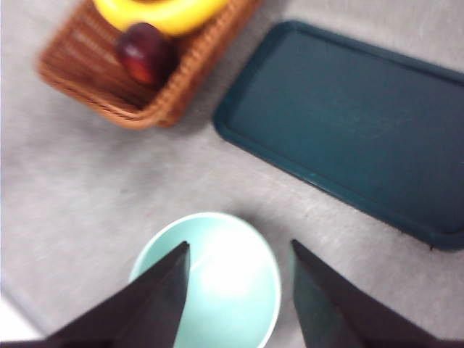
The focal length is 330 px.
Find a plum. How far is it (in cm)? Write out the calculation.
Pixel: (147, 54)
Edge pixels: (130, 75), (162, 33)
Apparent size = √((162 - 130)² + (75 - 33)²) = 53 px
Actual size ≈ 5.7 cm
Distance = focal length · actual size / apparent size = 330 · 5.7 / 53 = 35.5 cm
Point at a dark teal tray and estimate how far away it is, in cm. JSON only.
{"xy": [359, 119], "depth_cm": 31.9}
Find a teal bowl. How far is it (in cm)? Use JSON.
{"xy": [233, 302], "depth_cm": 29.1}
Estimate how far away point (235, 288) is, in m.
0.295
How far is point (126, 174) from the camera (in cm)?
36.6
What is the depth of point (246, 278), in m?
0.295
